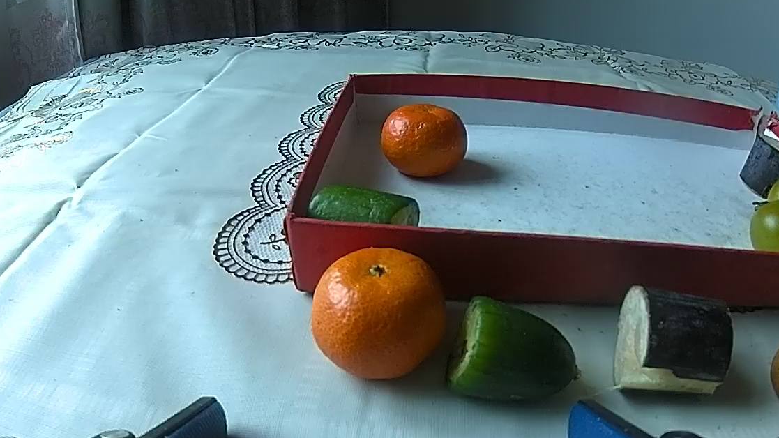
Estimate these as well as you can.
Q: With +z pointing forward from the camera, does the big orange at 376,300 have the lesser z coordinate compared with the smaller orange at 422,137?
A: Yes
Q: If someone blew on the red tray at 612,190 from the side facing away from the middle of the photo, which way would it drift in the image, left or right?
A: Left
Q: Which border of the frame, right or left, lies nearest the red tray at 612,190?
A: Right
